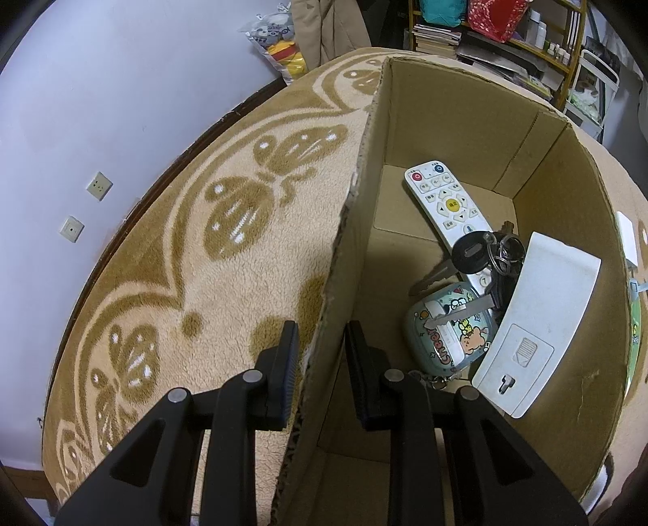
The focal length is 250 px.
Which has the lower depth value, the cartoon-printed pouch located at (446, 328) or the spot at pixel (387, 249)? -> The cartoon-printed pouch located at (446, 328)
Which is more close to camera, the white remote located at (446, 202) or the open cardboard box located at (466, 105)? -> The open cardboard box
Estimate the distance that separates the cartoon-printed pouch located at (446, 328) and the spot at pixel (464, 226). Use centimetres. -> Approx. 7.5 cm
